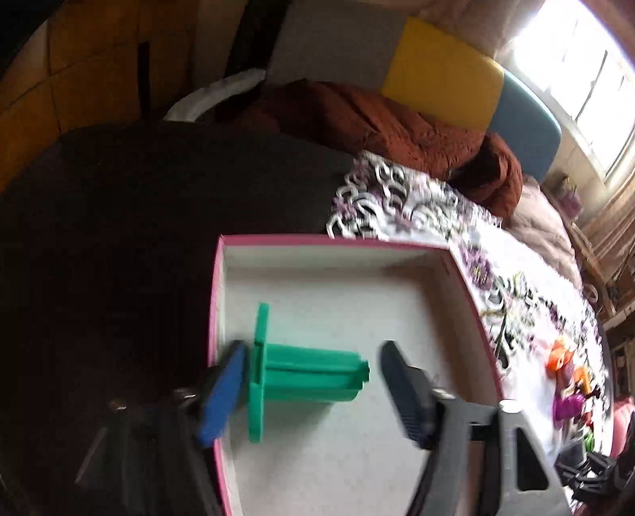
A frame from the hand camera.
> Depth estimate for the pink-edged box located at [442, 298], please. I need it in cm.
About 19.4 cm.
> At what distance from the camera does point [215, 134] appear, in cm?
About 28.8 cm.
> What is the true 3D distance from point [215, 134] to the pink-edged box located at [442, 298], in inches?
About 13.2 in.
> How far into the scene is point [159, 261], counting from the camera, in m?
About 0.163 m.
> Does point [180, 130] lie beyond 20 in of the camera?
No.
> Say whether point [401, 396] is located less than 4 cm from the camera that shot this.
No.
